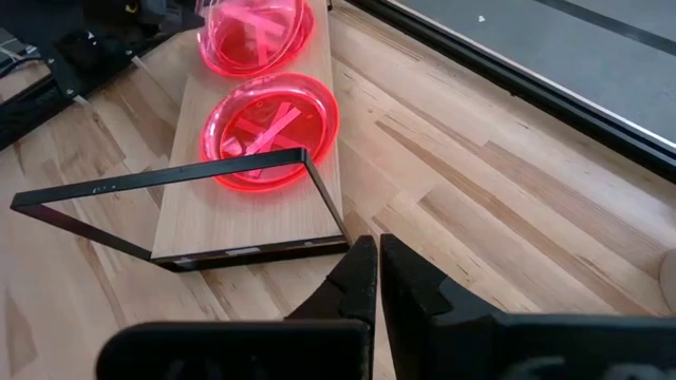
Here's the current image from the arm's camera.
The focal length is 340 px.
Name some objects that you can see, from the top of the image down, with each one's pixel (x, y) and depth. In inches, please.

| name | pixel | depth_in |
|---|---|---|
| red transparent bowl | [238, 38] | 18.7 |
| pink strip | [261, 40] | 18.3 |
| red transparent bowl | [277, 111] | 15.7 |
| pink strip | [277, 127] | 15.3 |
| black metal frame | [618, 135] | 13.7 |
| pink strip | [283, 141] | 14.9 |
| black metal frame | [31, 203] | 8.8 |
| wooden board | [196, 215] | 14.0 |

